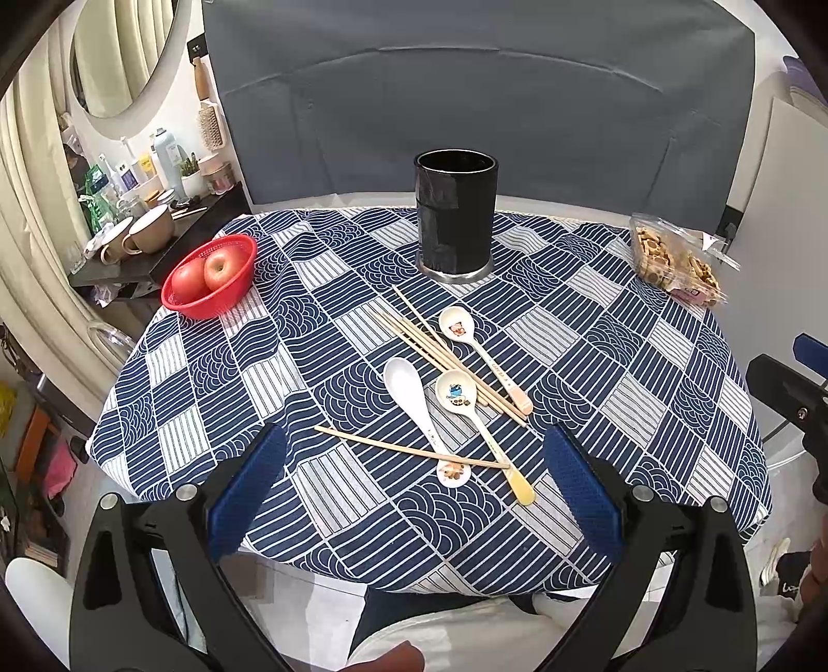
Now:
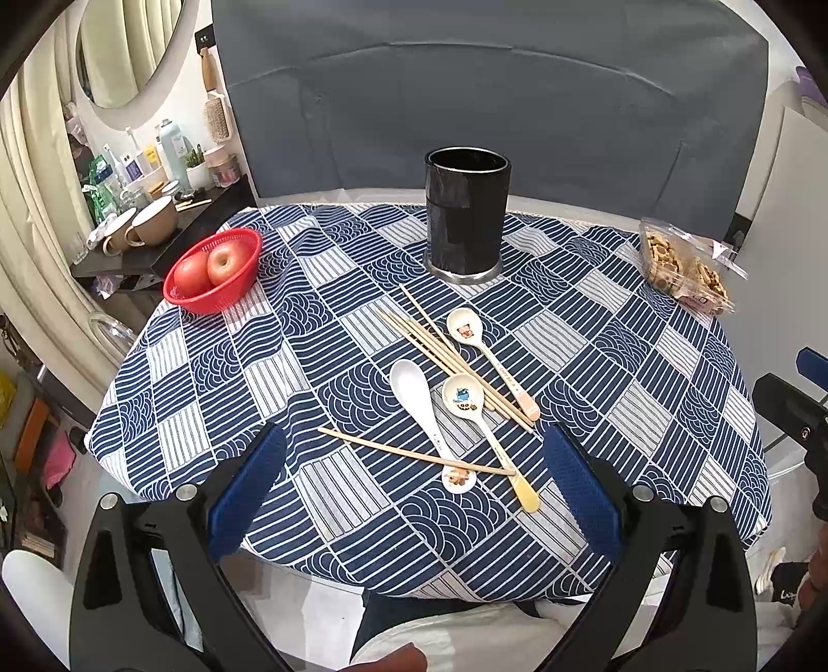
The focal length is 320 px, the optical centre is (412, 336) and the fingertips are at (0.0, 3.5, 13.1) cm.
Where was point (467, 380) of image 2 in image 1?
[459, 376]
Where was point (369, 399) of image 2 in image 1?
[364, 397]
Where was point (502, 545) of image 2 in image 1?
[498, 537]
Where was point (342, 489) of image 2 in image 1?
[339, 485]
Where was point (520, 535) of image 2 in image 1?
[516, 527]
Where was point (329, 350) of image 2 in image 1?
[325, 350]
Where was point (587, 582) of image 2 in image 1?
[585, 573]
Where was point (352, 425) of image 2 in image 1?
[348, 423]
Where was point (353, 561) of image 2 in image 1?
[351, 556]
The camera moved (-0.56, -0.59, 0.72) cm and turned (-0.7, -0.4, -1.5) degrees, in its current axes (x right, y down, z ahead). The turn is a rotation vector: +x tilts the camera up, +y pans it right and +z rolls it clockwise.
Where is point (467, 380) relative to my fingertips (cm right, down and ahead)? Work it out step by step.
In image 1: (459, 376)
Lens distortion: small
Corrected for the turn = (459, 376) rotated by (0.7, 0.4, 1.5) degrees = (460, 373)
Parallax in x = 460 − 467 = -7 px, too small to triangulate
Depth by eye ≈ 32.3 cm
Right of the camera = (x − centre x) × depth ÷ focal length = (467 − 412) × 32.3 ÷ 320 = 5.6 cm
Down from the camera = (y − centre y) × depth ÷ focal length = (380 − 336) × 32.3 ÷ 320 = 4.4 cm
Offset = (right, down, depth) − fingertips = (5.6, 4.4, 32.3) − (0.0, 3.5, 13.1) = (5.6, 0.9, 19.2) cm
If I closed now, would that point be between the fingertips? no
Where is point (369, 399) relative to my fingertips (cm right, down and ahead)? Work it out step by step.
In image 1: (364, 397)
Lens distortion: small
Corrected for the turn = (364, 397) rotated by (0.7, 0.4, 1.5) degrees = (365, 392)
Parallax in y = 392 − 399 = -7 px, too small to triangulate
Depth by eye ≈ 32.4 cm
Right of the camera = (x − centre x) × depth ÷ focal length = (369 − 412) × 32.4 ÷ 320 = -4.4 cm
Down from the camera = (y − centre y) × depth ÷ focal length = (399 − 336) × 32.4 ÷ 320 = 6.4 cm
Offset = (right, down, depth) − fingertips = (-4.4, 6.4, 32.4) − (0.0, 3.5, 13.1) = (-4.4, 2.9, 19.3) cm
If I closed now, would that point be between the fingertips? no
